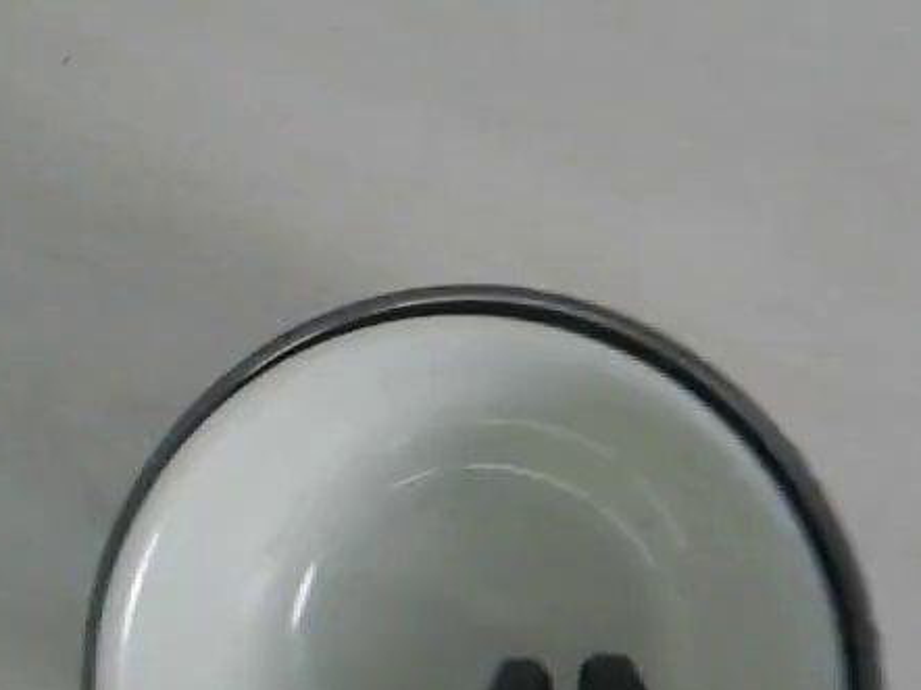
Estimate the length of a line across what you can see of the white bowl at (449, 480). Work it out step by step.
Real span: about 13.9 cm
Opposite edges: (93, 616), (871, 662)
Span in pixels = sqrt((871 - 93)^2 + (662 - 616)^2) = 779 px
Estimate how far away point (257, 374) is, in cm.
18.6
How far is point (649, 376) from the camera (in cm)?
18.6
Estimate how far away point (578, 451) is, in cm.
20.9
